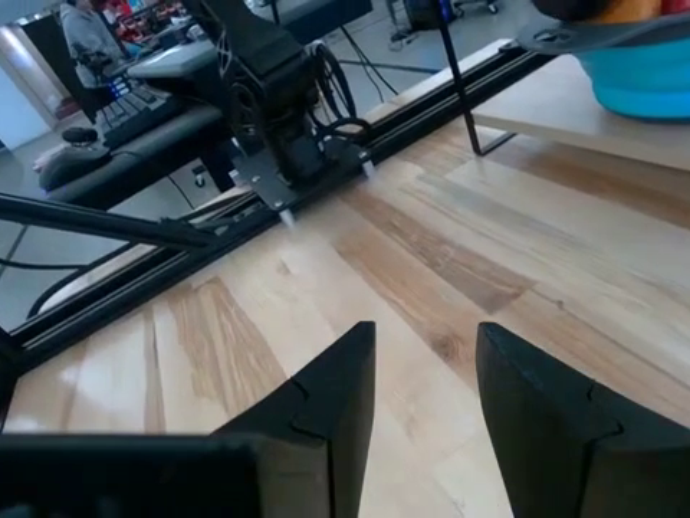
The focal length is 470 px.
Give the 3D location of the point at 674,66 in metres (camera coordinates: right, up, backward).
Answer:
(0.191, 0.111, -0.254)

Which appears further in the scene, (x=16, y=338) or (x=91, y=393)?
(x=16, y=338)

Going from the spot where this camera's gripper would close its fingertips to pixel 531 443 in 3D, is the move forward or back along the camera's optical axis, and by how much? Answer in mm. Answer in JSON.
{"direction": "back", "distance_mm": 35}

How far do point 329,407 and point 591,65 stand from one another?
32.3 cm

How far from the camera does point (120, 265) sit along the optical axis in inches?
22.36

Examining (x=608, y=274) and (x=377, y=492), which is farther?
(x=608, y=274)

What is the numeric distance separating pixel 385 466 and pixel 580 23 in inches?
11.34

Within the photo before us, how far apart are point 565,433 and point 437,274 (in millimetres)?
287

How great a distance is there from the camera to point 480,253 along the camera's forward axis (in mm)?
342

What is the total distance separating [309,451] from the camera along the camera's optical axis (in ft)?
0.17

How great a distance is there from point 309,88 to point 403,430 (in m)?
0.36

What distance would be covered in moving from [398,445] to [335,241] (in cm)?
22.9

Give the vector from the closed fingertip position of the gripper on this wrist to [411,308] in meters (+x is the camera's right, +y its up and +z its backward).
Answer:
(0.028, -0.016, -0.219)

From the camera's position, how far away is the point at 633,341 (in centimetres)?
23.5

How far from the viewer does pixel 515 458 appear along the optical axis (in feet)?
0.26

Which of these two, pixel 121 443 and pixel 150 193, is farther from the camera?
pixel 150 193

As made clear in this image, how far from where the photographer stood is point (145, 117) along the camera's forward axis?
889 mm

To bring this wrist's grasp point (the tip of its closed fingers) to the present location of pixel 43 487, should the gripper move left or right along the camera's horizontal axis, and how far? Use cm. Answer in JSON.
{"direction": "left", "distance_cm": 4.3}

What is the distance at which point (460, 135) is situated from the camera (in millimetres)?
512

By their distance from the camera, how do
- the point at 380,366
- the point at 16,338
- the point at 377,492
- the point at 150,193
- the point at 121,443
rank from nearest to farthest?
the point at 121,443, the point at 377,492, the point at 380,366, the point at 16,338, the point at 150,193

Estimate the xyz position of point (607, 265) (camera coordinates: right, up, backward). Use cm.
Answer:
(16.7, -0.4, -28.3)

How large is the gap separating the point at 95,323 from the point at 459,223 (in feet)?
1.23

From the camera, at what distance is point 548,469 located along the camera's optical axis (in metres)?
0.07

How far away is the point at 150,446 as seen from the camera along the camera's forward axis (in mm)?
36

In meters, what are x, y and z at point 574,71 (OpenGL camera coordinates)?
(0.217, 0.178, -0.424)

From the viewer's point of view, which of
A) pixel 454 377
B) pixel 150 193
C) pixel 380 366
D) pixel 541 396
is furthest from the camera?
pixel 150 193

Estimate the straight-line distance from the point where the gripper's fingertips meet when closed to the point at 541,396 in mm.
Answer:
40
